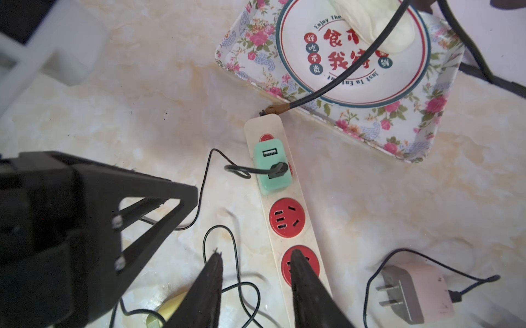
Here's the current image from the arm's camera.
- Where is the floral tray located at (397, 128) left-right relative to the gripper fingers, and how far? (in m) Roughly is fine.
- I'd say 0.18 m right.
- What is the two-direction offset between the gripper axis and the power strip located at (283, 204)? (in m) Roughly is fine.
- Move the gripper 0.03 m right and 0.04 m down.
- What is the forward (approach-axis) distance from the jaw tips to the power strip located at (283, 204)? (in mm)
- Approx. 91 mm.
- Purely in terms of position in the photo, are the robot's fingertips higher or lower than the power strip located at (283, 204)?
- In the photo, the robot's fingertips appear lower than the power strip located at (283, 204).
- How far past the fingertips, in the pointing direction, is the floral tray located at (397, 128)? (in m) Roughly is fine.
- Roughly 0.17 m.
